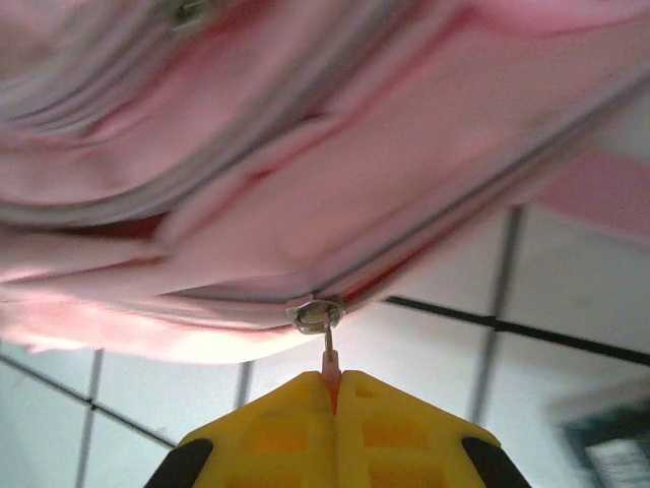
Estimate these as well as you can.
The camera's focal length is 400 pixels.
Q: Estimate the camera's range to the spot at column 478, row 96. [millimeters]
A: about 127 millimeters
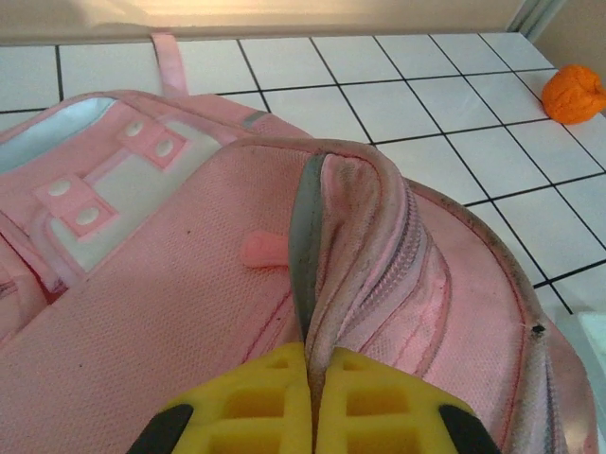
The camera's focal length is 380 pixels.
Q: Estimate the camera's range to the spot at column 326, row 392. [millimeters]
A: about 68 millimeters
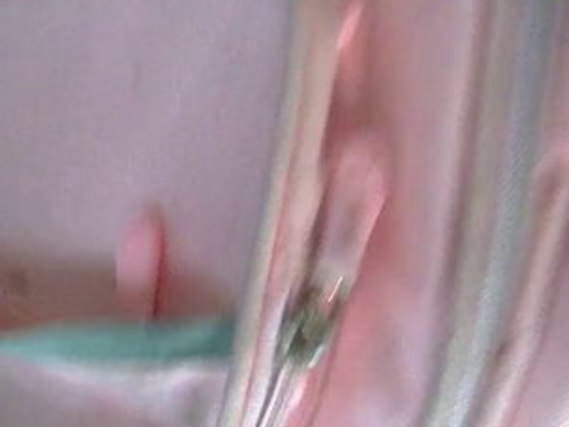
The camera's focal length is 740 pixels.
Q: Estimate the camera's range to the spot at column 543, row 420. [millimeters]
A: about 145 millimeters
